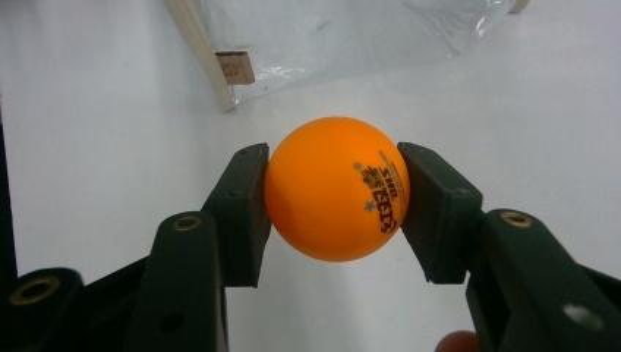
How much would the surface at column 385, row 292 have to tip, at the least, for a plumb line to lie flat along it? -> 90°
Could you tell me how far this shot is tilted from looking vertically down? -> 11°
